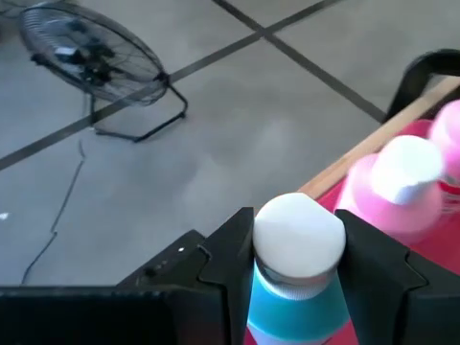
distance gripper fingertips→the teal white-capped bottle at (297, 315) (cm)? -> 2.8 cm, roughly.
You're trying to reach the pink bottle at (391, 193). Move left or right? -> That's right.
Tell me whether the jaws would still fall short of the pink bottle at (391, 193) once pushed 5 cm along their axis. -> no
